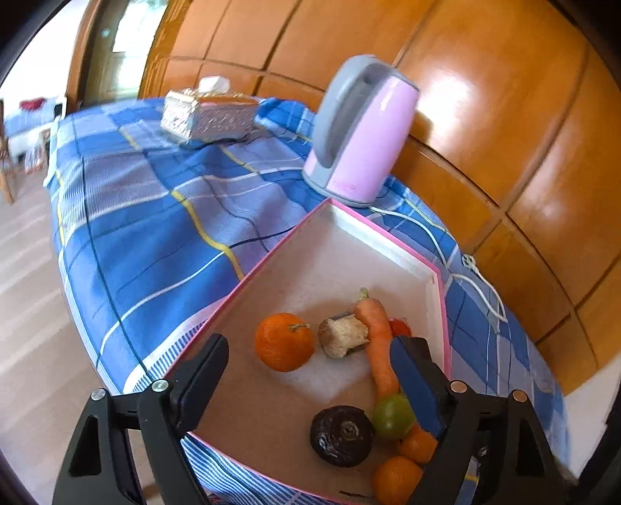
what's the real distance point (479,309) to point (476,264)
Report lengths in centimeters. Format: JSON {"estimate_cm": 19}
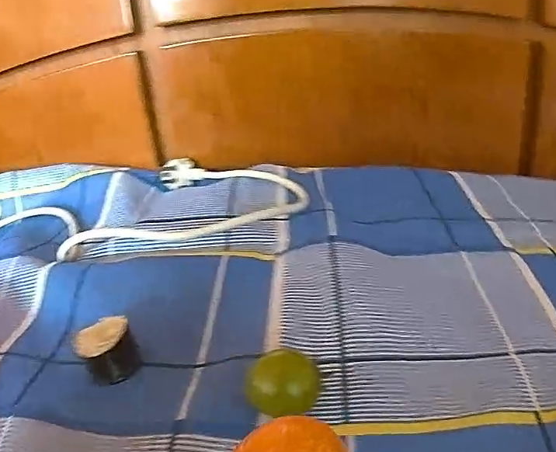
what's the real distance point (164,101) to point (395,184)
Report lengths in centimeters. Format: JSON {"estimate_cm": 24}
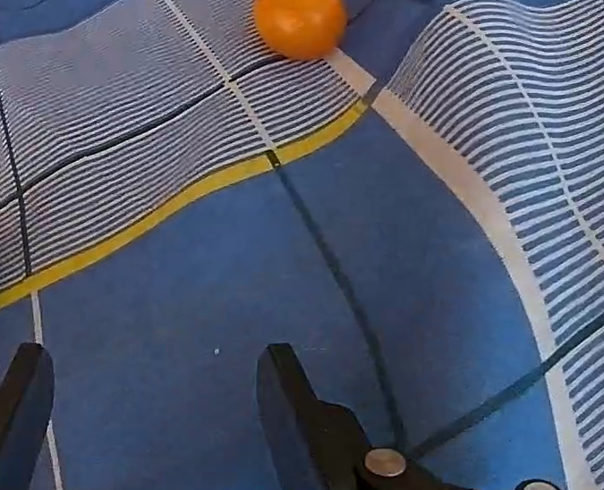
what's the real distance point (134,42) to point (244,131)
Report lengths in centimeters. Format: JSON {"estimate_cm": 9}
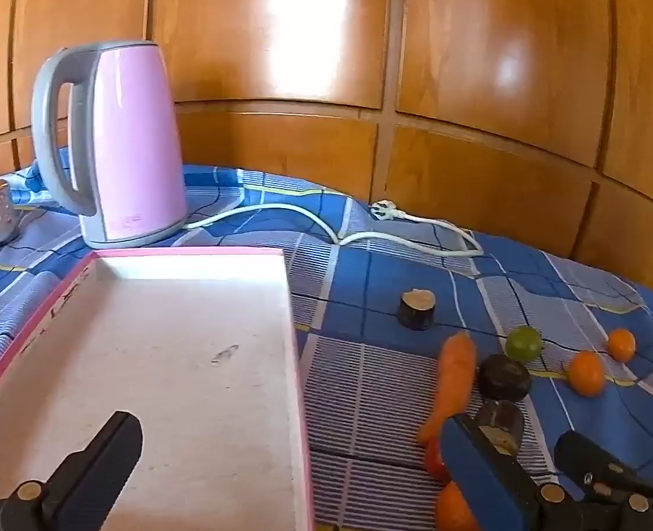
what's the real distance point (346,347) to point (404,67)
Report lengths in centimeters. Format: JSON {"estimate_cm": 42}
